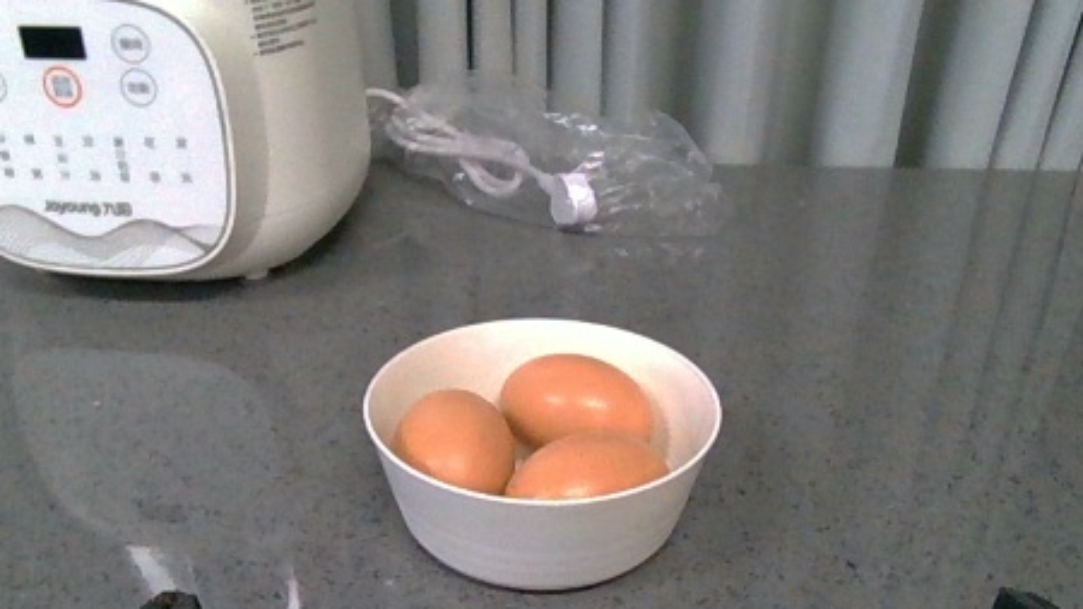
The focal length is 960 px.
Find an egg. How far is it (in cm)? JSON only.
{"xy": [451, 439], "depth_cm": 31.3}
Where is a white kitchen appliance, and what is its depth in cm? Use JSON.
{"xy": [140, 68], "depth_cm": 42.8}
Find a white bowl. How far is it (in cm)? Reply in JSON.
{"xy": [509, 542], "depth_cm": 28.7}
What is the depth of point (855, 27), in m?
0.676
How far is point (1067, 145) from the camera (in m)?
0.699
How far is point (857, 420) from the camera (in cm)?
40.0
